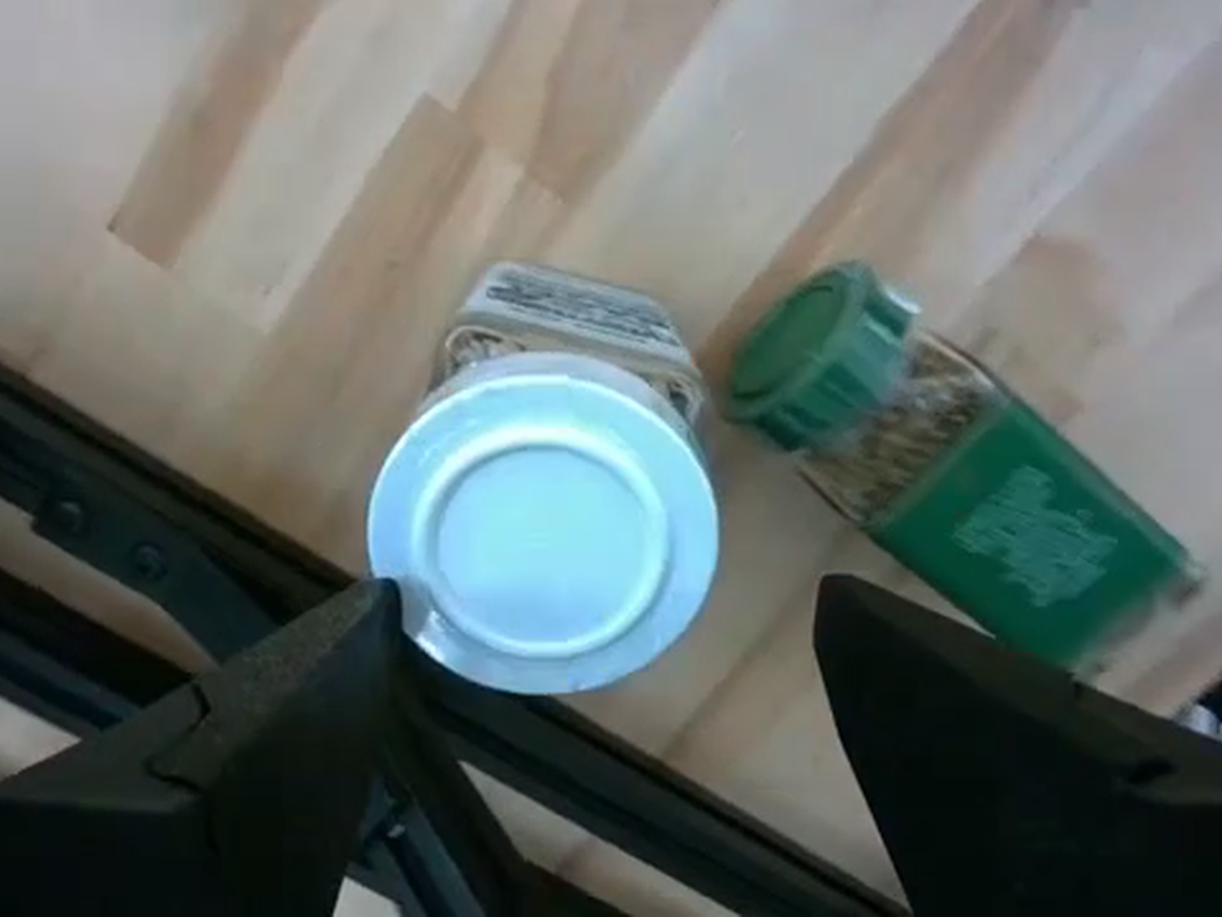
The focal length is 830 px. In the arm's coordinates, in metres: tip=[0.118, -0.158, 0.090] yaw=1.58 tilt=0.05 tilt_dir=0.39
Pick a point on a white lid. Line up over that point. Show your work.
White lid: pixel (540, 520)
Where the gripper would land: (610, 610)
Gap right in the image ≈ -0.010 m
Gap up in the image ≈ 0.013 m
Image right, in the arm's axes = (cos(yaw), sin(yaw)) = (cos(1.58), sin(1.58)) = (-0.009, 1.000)
Image up, in the arm's axes = (-sin(yaw), cos(yaw)) = (-1.000, -0.009)
Move = gap right × image right + gap up × image up = -0.010 × (-0.009, 1.000) + 0.013 × (-1.000, -0.009) = (-0.013, -0.010) m
Goal = tip + move = (0.118, -0.158) + (-0.013, -0.010) = (0.105, -0.168) m
Length of the move = √((-0.013)² + (-0.010)²) = 0.016 m
Lined up to begin with (within 0.02 m)? 0.016 < 0.02, so yes
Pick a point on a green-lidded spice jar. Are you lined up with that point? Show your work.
Green-lidded spice jar: pixel (963, 459)
Where the gripper would land: (610, 610)
Gap right in the image ≈ 0.081 m
Gap up in the image ≈ -0.005 m, ignoring height (the point only appears above the landing spot because of the viewpoint)
Image right, in the arm's axes = (cos(yaw), sin(yaw)) = (cos(1.58), sin(1.58)) = (-0.009, 1.000)
Image up, in the arm's axes = (-sin(yaw), cos(yaw)) = (-1.000, -0.009)
Move = gap right × image right + gap up × image up = 0.081 × (-0.009, 1.000) + (-0.005) × (-1.000, -0.009) = (0.004, 0.081) m
Goal = tip + move = (0.118, -0.158) + (0.004, 0.081) = (0.122, -0.077) m
Length of the move = √(0.004² + 0.081²) = 0.081 m
Lined up (within 0.02 m)? 0.081 ≥ 0.02, so no
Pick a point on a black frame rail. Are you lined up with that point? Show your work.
Black frame rail: pixel (29, 454)
Where the gripper would land: (610, 610)
Gap right in the image ≈ -0.126 m
Gap up in the image ≈ -0.011 m, ignoring height (the point only appears above the landing spot because of the viewpoint)
Image right, in the arm's axes = (cos(yaw), sin(yaw)) = (cos(1.58), sin(1.58)) = (-0.009, 1.000)
Image up, in the arm's axes = (-sin(yaw), cos(yaw)) = (-1.000, -0.009)
Move = gap right × image right + gap up × image up = -0.126 × (-0.009, 1.000) + (-0.011) × (-1.000, -0.009) = (0.012, -0.126) m
Goal = tip + move = (0.118, -0.158) + (0.012, -0.126) = (0.130, -0.284) m
Length of the move = √(0.012² + (-0.126)²) = 0.127 m
Lined up (within 0.02 m)? 0.127 ≥ 0.02, so no
